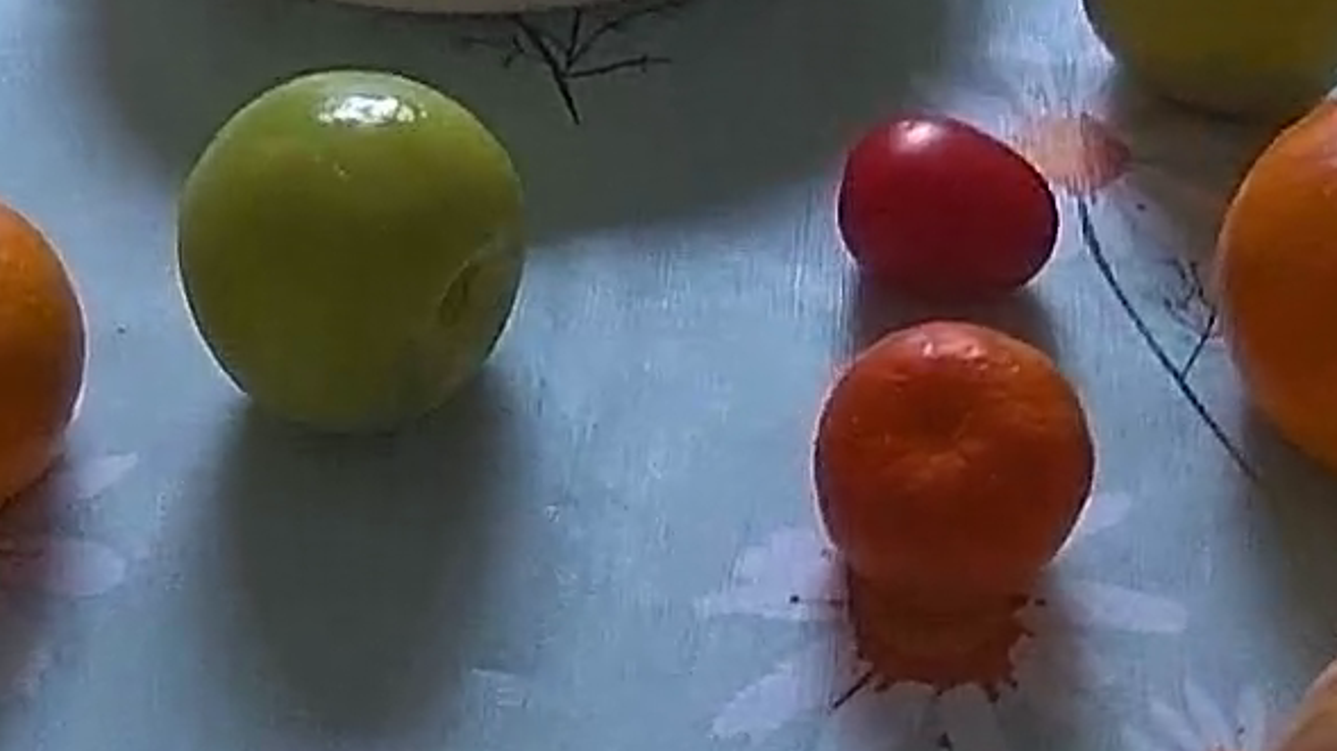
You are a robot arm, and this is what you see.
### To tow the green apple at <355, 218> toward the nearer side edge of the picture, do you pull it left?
Yes.

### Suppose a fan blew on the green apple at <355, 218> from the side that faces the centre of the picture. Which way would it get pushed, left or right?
Left.

